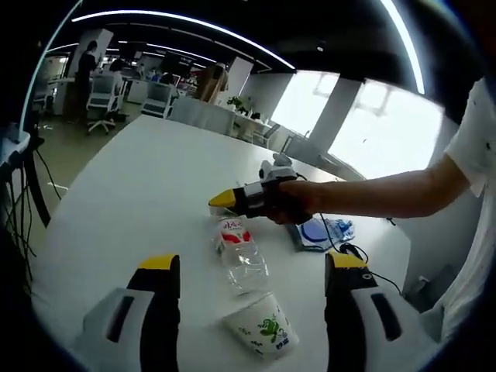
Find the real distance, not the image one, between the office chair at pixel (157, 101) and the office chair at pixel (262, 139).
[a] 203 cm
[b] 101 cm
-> a
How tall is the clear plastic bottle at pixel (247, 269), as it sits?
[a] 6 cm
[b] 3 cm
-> a
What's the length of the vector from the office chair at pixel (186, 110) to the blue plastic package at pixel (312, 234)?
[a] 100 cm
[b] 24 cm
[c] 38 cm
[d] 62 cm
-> a
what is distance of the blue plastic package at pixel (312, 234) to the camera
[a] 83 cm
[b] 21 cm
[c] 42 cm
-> c
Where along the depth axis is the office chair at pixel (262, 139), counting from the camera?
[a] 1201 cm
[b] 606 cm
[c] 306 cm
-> c
